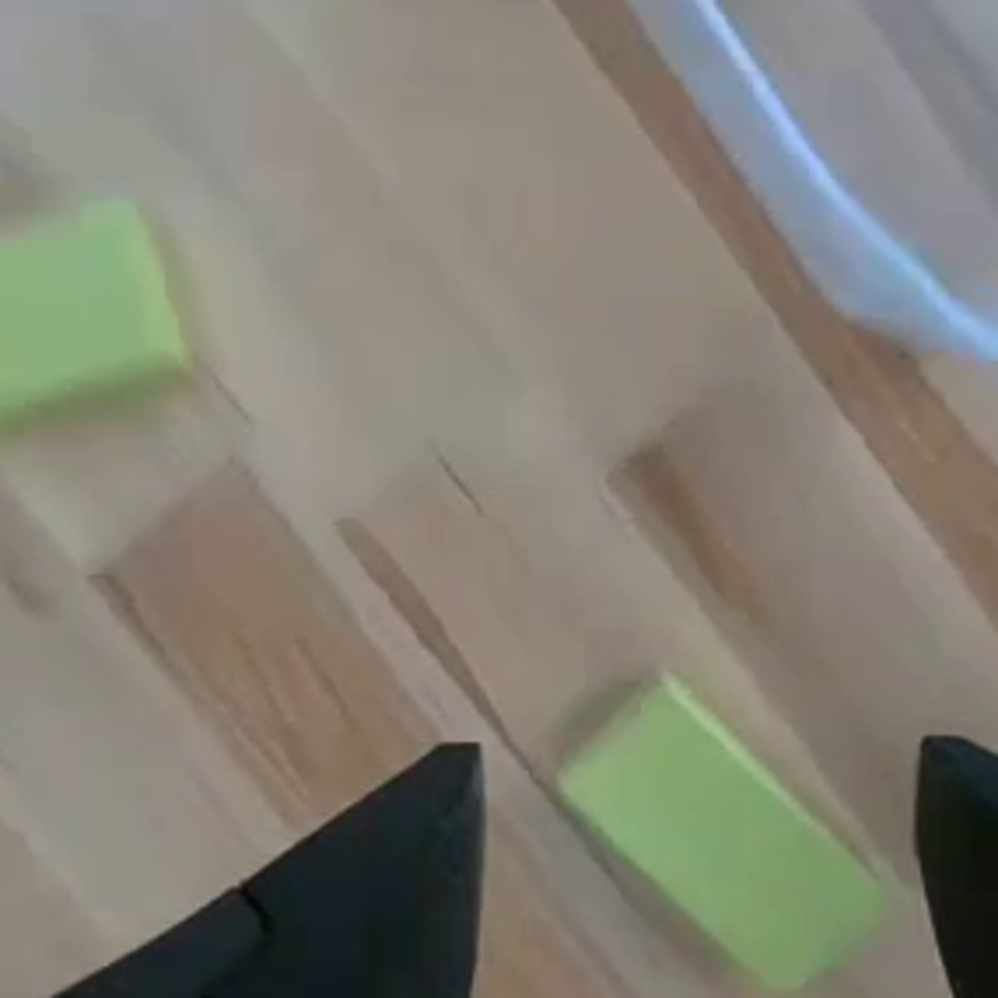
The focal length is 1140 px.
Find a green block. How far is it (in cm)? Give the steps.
Position in the image: (667, 782)
Opposite edges: (607, 726), (840, 959)
Apparent size = √((840 - 607)² + (959 - 726)²) = 330 px
Real size ≈ 6.4 cm
Depth = focal length × real size / apparent size = 1140 × 6.4 / 330 = 22.1 cm
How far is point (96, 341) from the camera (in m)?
0.197
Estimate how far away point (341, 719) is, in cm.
22.3
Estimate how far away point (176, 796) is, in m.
0.225
